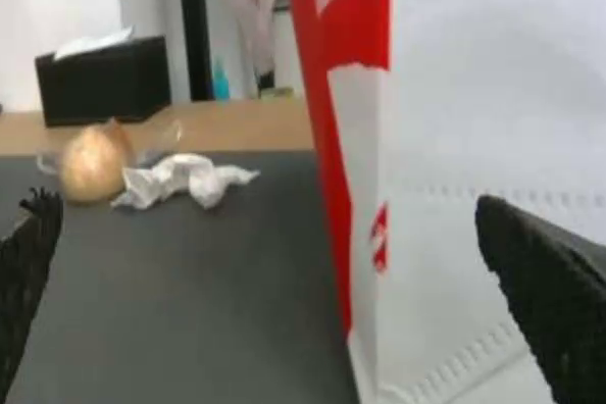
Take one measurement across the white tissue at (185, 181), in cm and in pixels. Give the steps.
Physical size ≈ 13.3 cm
Opposite edges: (124, 182), (251, 180)
Size in the image = √((251 - 124)² + (182 - 180)²) = 127 px
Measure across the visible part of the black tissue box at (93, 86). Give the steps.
Physical size ≈ 23.3 cm
Opposite edges: (41, 95), (168, 75)
Size in the image = √((168 - 41)² + (95 - 75)²) = 129 px
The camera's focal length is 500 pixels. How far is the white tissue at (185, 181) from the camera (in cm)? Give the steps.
Distance from the camera = focal length · physical size / size in the image = 500 · 13.3 / 127 = 52.4 cm
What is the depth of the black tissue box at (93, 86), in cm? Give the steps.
Distance from the camera = focal length · physical size / size in the image = 500 · 23.3 / 129 = 90.3 cm
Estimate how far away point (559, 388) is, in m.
0.094
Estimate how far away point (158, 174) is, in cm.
50.8
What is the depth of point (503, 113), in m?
0.178
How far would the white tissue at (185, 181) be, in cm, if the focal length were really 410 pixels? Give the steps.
Distance from the camera = focal length · physical size / size in the image = 410 · 13.3 / 127 = 42.9 cm
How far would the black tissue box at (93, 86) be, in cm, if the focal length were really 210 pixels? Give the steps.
Distance from the camera = focal length · physical size / size in the image = 210 · 23.3 / 129 = 37.9 cm
